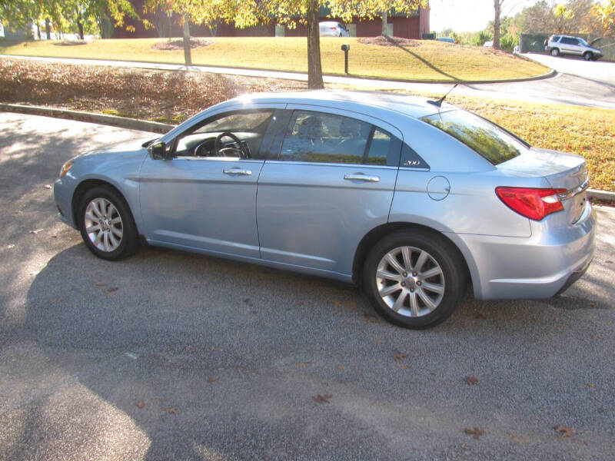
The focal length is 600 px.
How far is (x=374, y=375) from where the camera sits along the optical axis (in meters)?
3.93

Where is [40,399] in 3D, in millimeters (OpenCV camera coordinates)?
(-1612, 1023, 3594)

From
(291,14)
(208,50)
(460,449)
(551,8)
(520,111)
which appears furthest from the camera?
(551,8)

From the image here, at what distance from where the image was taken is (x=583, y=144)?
36.3ft

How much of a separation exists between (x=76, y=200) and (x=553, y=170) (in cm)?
450

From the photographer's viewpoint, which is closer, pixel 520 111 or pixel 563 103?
pixel 520 111

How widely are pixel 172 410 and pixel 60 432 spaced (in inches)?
24.1

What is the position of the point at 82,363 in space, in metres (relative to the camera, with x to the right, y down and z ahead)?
(-1.52, 0.90, 4.03)

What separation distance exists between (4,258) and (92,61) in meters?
24.8

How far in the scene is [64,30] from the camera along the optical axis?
2412cm

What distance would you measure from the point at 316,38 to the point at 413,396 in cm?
1382

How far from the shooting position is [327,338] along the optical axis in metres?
4.45

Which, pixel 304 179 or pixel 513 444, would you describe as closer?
pixel 513 444

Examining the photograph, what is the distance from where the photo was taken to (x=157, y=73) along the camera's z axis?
64.7 ft

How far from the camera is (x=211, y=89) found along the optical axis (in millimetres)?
17031

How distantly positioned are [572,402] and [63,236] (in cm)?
540

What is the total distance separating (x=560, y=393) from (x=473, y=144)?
6.28 feet

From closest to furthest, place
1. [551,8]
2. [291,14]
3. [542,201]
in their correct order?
[542,201] → [291,14] → [551,8]

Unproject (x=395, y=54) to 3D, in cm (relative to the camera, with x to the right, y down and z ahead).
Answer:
(473, -948, 3198)

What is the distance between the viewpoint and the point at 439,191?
431 cm

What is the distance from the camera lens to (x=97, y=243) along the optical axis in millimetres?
5977

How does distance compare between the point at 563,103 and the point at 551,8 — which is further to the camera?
the point at 551,8

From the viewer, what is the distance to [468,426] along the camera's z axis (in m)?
3.38
